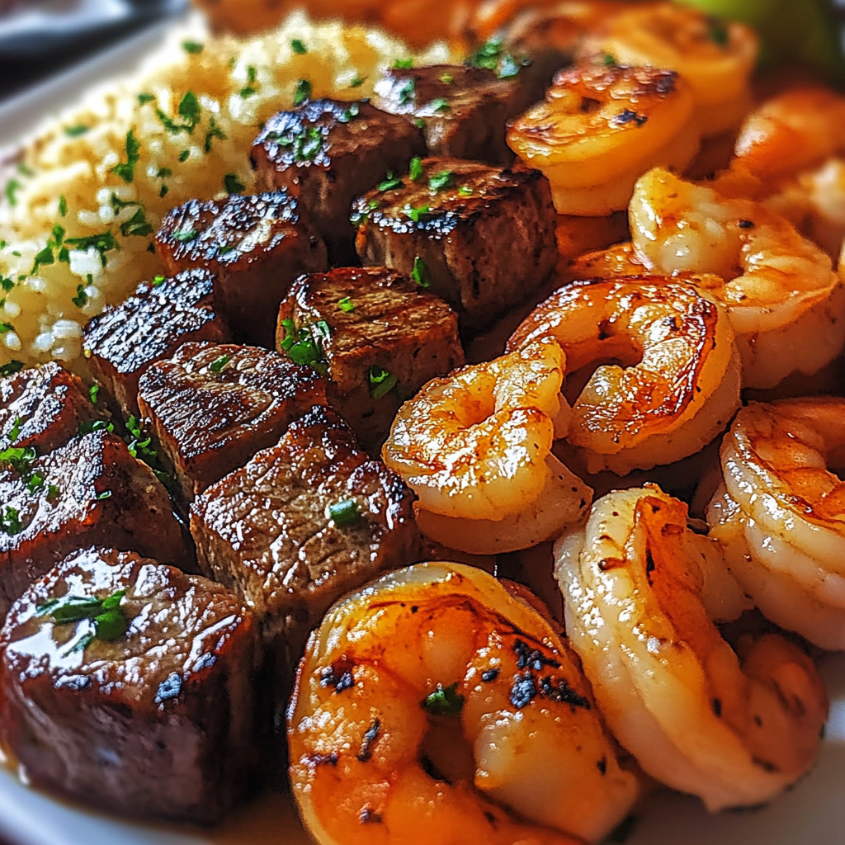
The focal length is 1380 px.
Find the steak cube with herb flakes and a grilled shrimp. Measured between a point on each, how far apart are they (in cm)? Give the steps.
Steak cube with herb flakes: pixel (303, 529), depth ≈ 21.4 cm
Grilled shrimp: pixel (684, 656), depth ≈ 19.6 cm
Offset across the image ≈ 5.8 cm
Depth offset = 21.4 − 19.6 = 1.8 cm
Straight-line distance = √(offset across the image² + depth offset²) = √(5.8² + 1.8²) = 6.1 cm
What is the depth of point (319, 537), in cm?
21.3
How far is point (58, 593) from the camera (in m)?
0.206
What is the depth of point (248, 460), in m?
0.227
